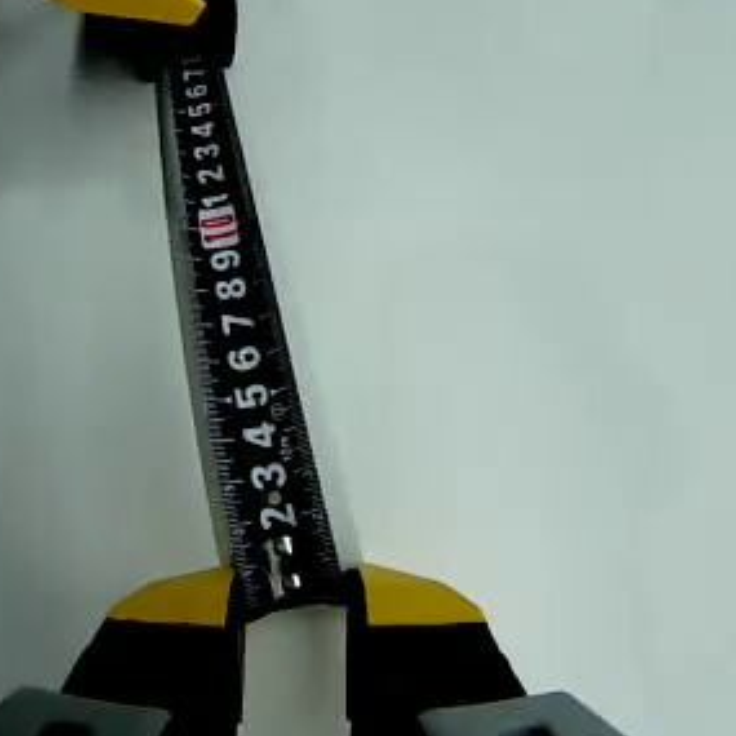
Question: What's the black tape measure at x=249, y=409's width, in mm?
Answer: Probably around 25 mm.

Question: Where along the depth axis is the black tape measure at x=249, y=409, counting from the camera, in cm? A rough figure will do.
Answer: Roughly 12 cm.

